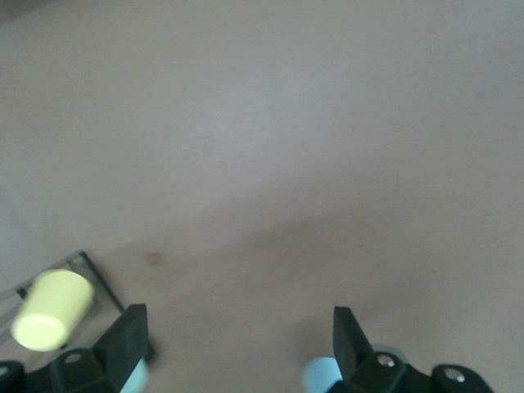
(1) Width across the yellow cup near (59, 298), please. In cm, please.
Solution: 7.4 centimetres
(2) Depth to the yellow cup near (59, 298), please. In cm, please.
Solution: 42.7 centimetres
